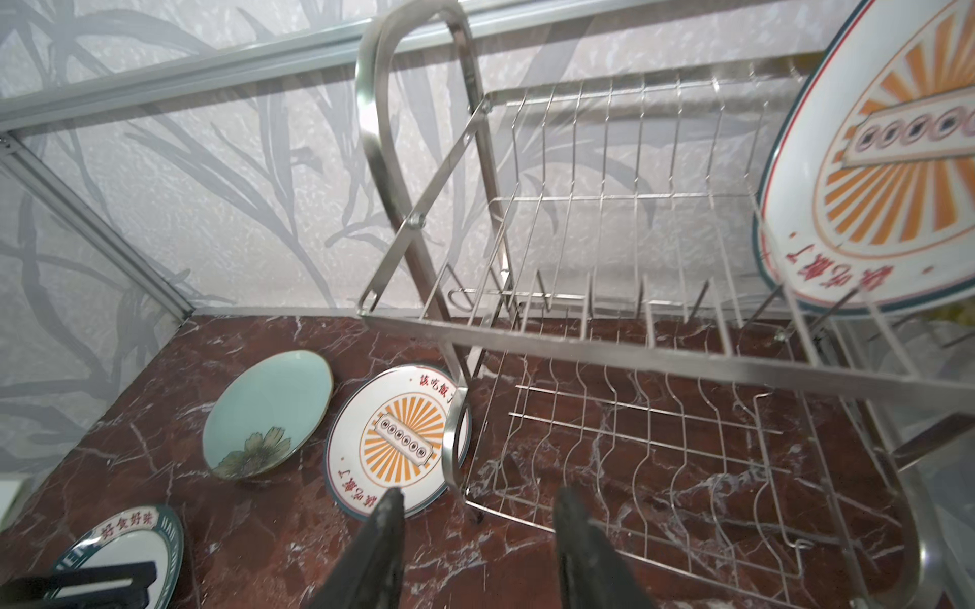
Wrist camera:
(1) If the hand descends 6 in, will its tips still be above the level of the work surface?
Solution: yes
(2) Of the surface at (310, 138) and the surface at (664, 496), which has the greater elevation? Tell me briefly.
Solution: It's the surface at (310, 138).
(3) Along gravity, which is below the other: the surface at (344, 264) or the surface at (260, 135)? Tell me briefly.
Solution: The surface at (344, 264) is lower.
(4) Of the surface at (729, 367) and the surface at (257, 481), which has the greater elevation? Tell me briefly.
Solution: It's the surface at (729, 367).
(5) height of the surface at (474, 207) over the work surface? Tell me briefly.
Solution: It's 6.8 in up.
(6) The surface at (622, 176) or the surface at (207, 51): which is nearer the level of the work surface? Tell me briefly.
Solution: It's the surface at (622, 176).
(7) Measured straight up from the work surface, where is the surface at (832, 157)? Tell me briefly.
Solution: It's 12.2 in up.
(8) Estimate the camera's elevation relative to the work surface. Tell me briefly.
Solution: It's 17.0 in up.
